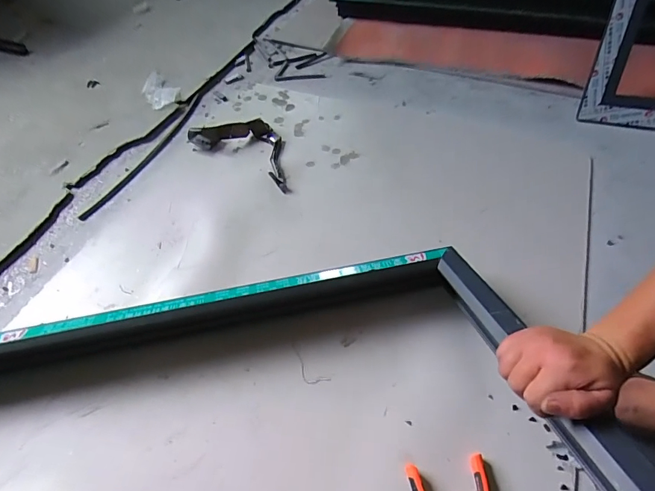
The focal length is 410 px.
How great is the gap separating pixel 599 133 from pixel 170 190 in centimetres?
94.3

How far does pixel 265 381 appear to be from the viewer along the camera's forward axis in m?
0.582

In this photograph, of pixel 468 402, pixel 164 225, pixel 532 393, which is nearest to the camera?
pixel 532 393

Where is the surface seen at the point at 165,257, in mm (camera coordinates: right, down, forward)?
(-290, 22, 732)

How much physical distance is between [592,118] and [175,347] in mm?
989

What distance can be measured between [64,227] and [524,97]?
1.061 metres

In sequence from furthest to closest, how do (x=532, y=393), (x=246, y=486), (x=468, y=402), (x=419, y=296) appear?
(x=419, y=296) → (x=468, y=402) → (x=246, y=486) → (x=532, y=393)

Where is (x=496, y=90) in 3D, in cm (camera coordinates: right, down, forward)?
(41.7, -38.1, 100.6)

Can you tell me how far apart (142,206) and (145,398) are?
0.399 m

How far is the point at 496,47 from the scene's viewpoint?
116.4cm

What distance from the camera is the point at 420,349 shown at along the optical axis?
0.608 meters

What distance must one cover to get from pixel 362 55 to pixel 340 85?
0.139m

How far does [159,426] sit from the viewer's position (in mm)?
544

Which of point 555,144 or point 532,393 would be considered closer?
point 532,393

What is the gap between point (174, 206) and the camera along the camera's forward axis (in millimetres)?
812

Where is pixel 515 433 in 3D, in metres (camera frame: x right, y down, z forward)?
(0.245, 0.245, 0.532)

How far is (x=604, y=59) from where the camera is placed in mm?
875

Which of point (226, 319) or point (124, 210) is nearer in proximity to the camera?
point (226, 319)

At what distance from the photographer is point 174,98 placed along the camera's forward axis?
3.400 ft

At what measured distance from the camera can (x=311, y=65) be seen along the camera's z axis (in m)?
1.144

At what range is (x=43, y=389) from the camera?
1.904ft

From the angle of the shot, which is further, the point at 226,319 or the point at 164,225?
the point at 164,225

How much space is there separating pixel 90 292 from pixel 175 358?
21.4 cm
